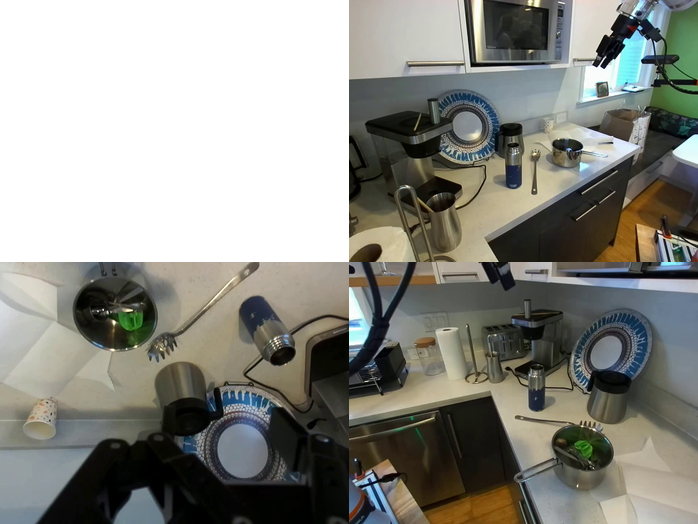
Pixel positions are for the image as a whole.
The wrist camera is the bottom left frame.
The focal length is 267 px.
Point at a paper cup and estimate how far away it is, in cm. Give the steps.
Pixel: (44, 411)
Edge pixels: (38, 439), (40, 399)
Apparent span = sqrt((40 - 38)**2 + (439 - 399)**2) = 40 px
Physical span ~ 10.9 cm
Depth = focal length * physical span / apparent span = 267 * 10.9 / 40 = 72.8 cm
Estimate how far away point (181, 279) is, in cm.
50.5
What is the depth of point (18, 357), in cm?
56.5
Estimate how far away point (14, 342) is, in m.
0.528
